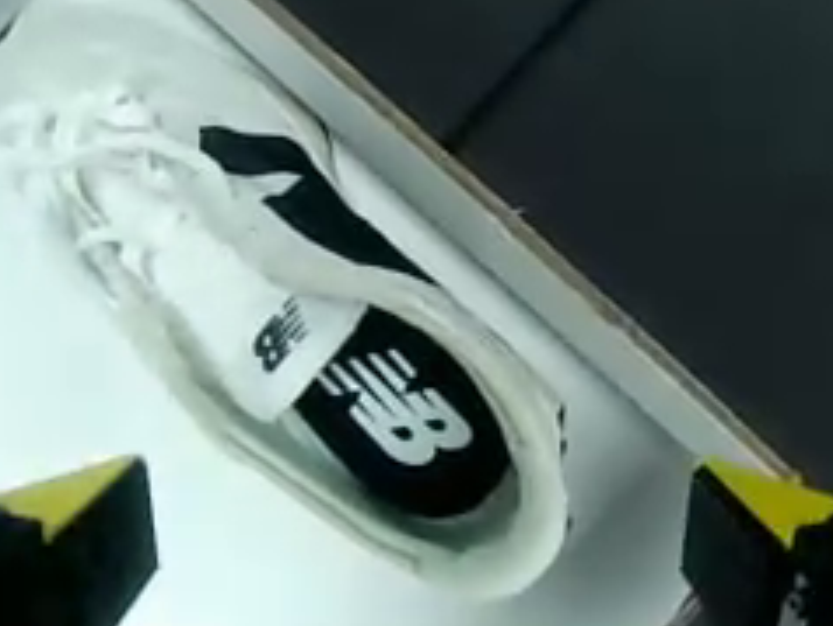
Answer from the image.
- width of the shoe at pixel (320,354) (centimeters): 8.5
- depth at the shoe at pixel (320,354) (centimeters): 22.4
